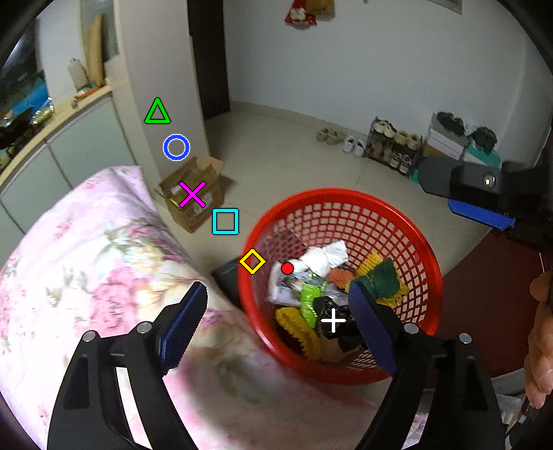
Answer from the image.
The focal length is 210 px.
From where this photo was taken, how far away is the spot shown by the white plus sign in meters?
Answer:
0.183 meters
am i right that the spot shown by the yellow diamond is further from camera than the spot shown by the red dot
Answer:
no
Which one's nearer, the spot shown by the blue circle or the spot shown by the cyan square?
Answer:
the spot shown by the blue circle
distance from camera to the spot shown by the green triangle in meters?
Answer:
0.686 meters
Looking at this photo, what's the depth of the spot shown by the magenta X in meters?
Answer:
0.929 meters
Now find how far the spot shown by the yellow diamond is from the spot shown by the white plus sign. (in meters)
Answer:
0.096 meters
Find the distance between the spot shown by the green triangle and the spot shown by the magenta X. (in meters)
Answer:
0.425 meters
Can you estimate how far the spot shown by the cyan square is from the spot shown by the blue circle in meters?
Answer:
0.453 meters
